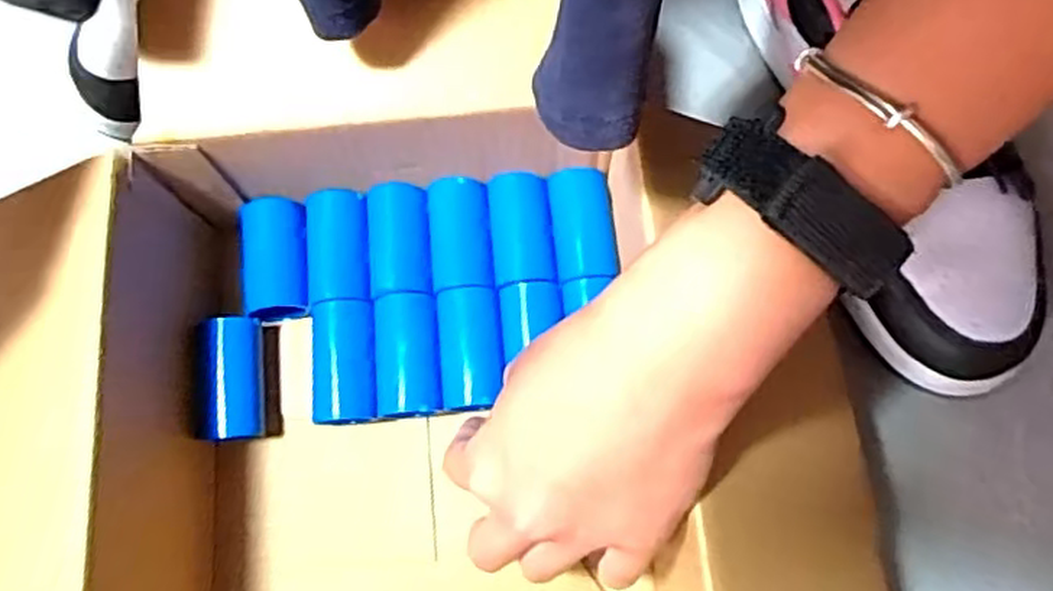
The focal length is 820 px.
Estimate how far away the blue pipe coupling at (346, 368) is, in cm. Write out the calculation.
Edge pixels: (342, 299), (344, 424)
Physical size ≈ 5.8 cm
Size in pixels = √((344 - 342)² + (424 - 299)²) = 125 px
Depth = focal length · physical size / size in pixels = 820 · 5.8 / 125 = 38.0 cm
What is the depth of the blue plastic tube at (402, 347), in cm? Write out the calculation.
Edge pixels: (403, 293), (409, 416)
Physical size ≈ 5.8 cm
Size in pixels = √((409 - 403)² + (416 - 293)²) = 123 px
Depth = focal length · physical size / size in pixels = 820 · 5.8 / 123 = 38.7 cm
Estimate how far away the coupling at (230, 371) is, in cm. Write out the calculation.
Edge pixels: (227, 315), (231, 441)
Physical size ≈ 5.8 cm
Size in pixels = √((231 - 227)² + (441 - 315)²) = 126 px
Depth = focal length · physical size / size in pixels = 820 · 5.8 / 126 = 37.7 cm
